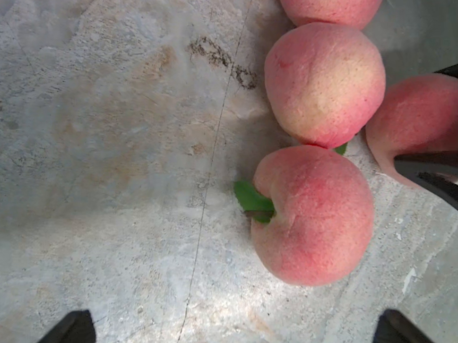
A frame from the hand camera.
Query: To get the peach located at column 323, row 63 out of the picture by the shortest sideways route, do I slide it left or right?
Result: Right.
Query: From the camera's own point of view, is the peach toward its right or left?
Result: Right.
